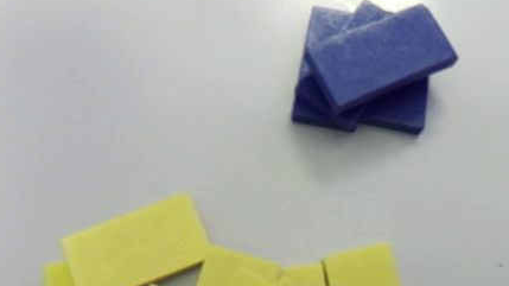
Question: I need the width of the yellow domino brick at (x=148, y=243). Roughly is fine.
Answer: 2 cm

